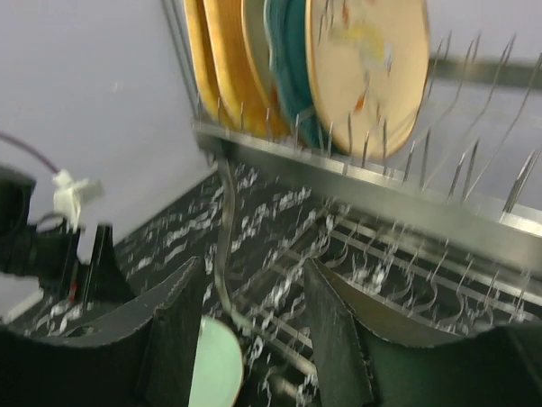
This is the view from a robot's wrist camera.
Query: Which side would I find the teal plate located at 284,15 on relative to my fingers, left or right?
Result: right
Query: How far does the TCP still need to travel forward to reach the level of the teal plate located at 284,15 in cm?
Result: 22.4
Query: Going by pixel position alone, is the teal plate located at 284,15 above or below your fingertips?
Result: above
